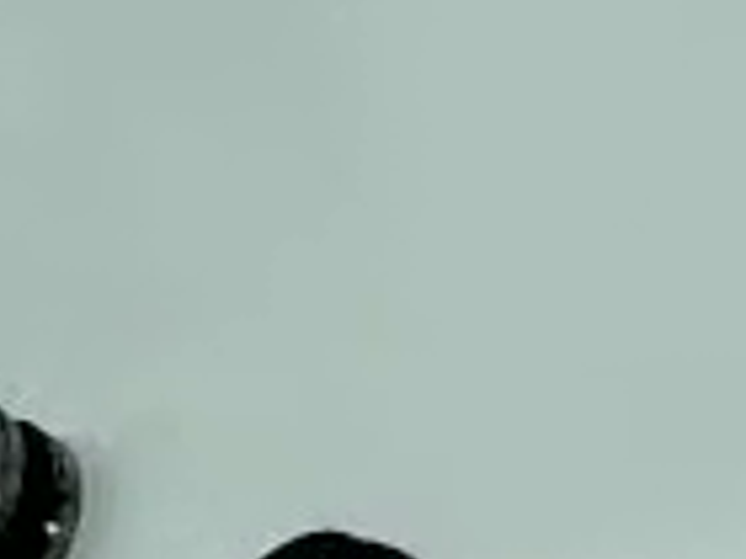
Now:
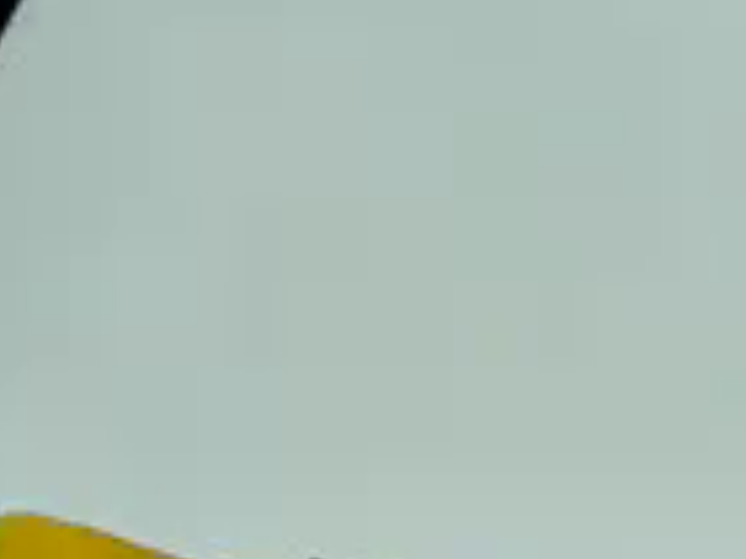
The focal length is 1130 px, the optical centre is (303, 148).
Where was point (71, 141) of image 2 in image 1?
out of view
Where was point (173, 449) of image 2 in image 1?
out of view
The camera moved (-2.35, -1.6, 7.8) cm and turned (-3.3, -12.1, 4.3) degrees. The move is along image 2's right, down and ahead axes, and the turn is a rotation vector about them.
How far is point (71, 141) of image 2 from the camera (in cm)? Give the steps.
In image 1: out of view, so can't triangulate
Estimated depth ≈ 43.2 cm
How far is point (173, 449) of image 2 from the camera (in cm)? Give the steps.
In image 1: out of view, so can't triangulate
Estimated depth ≈ 25.0 cm
